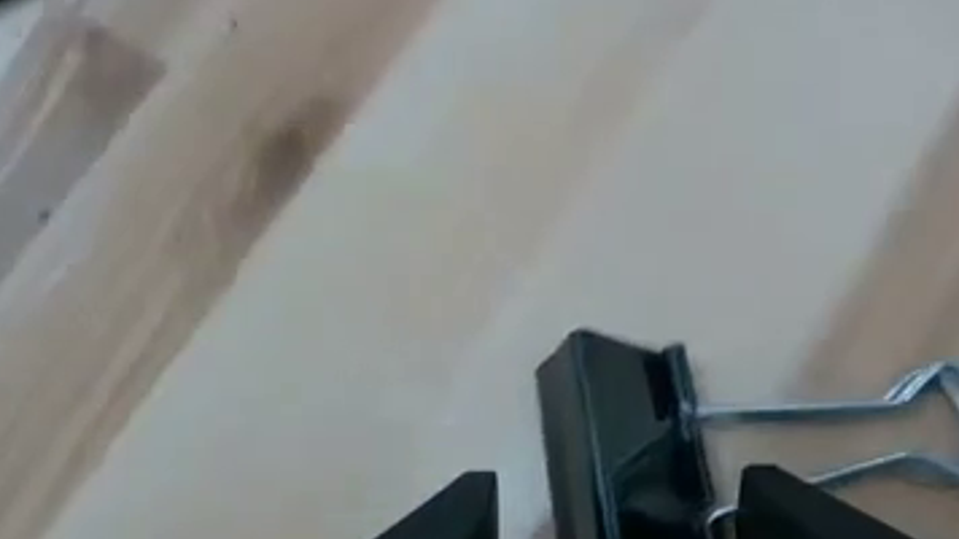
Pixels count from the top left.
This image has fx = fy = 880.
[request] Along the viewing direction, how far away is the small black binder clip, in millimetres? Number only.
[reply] 109
